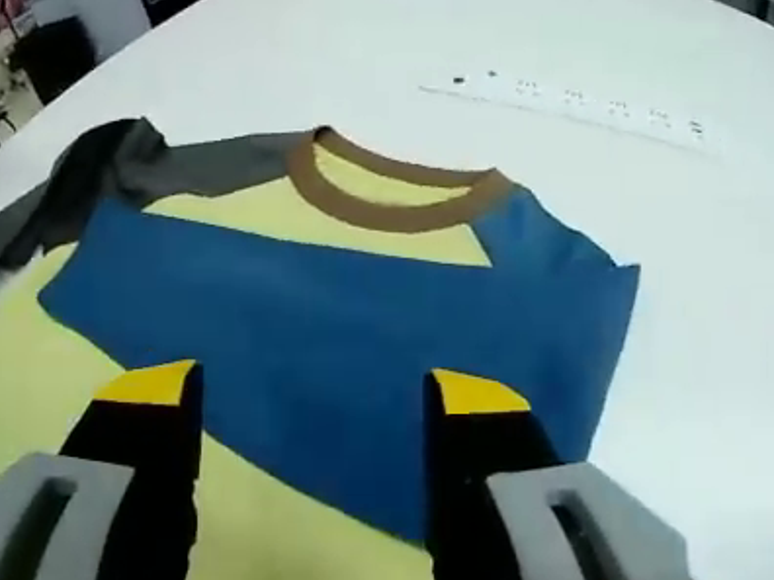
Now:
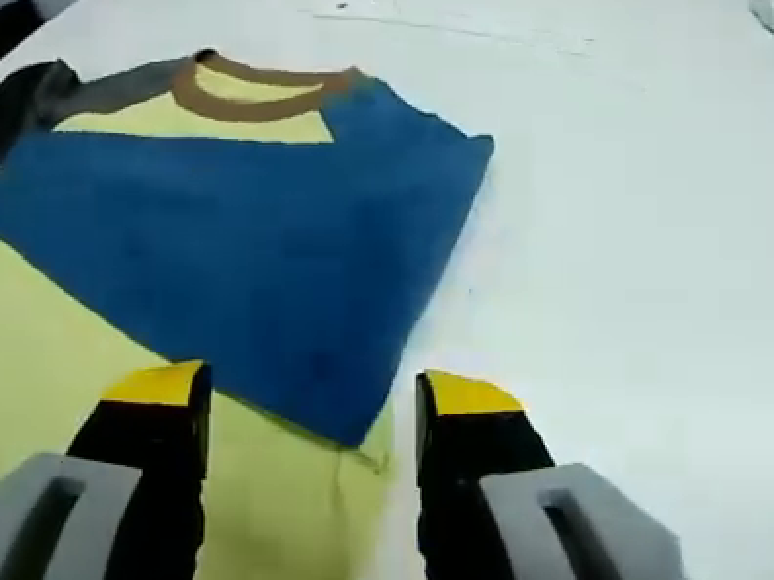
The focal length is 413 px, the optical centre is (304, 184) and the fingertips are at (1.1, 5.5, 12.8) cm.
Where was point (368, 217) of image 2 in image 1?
[528, 363]
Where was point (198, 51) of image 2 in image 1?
[312, 128]
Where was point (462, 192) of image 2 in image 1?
[615, 335]
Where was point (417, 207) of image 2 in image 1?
[576, 354]
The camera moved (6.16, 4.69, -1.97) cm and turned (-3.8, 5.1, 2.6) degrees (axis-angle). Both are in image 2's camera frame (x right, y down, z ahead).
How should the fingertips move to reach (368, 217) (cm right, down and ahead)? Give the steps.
Match in image 1: (528, 363)
Lens distortion: too large to triangulate
Estimated depth ~ 18.1 cm
Right of the camera = (x - centre x) * depth / focal length = (368 - 304) * 18.1 / 413 = 2.8 cm
Down from the camera = (y - centre y) * depth / focal length = (217 - 184) * 18.1 / 413 = 1.4 cm
From the fingertips = (right, down, depth) - fingertips = (2.8, 1.4, 18.1) - (1.1, 5.5, 12.8) = (1.7, -4.1, 5.3) cm
Between the fingers? no
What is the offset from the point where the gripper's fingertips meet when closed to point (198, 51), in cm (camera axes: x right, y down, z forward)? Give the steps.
Match in image 1: (312, 128)
Lens distortion: too large to triangulate
Estimated depth ~ 31.2 cm
Right of the camera ~ -8.6 cm
Down from the camera ~ -10.7 cm
From the fingertips = (right, down, depth) - fingertips = (-8.6, -10.7, 31.2) - (1.1, 5.5, 12.8) = (-9.7, -16.2, 18.4) cm
Between the fingers? no
